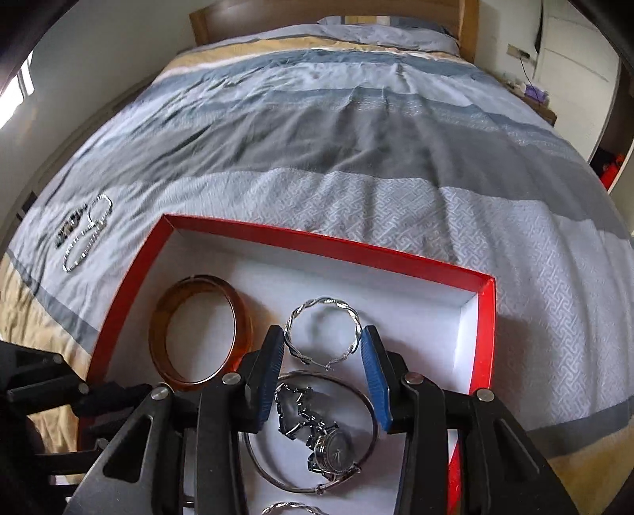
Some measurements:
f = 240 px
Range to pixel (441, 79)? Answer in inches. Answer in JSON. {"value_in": 15.6}
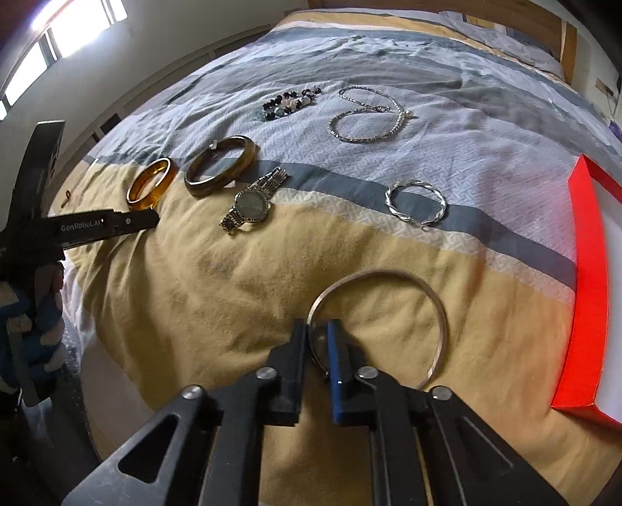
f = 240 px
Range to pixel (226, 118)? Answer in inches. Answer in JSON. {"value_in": 9.5}
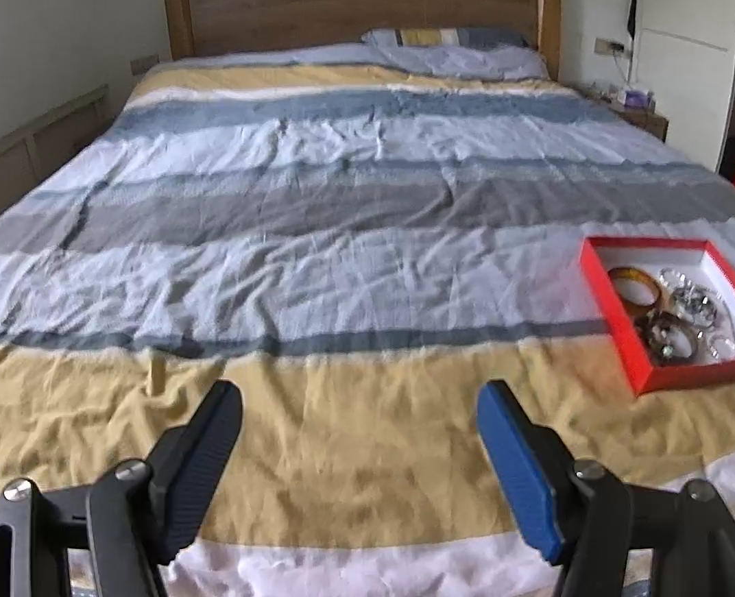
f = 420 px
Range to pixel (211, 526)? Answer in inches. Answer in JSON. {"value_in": 9.4}
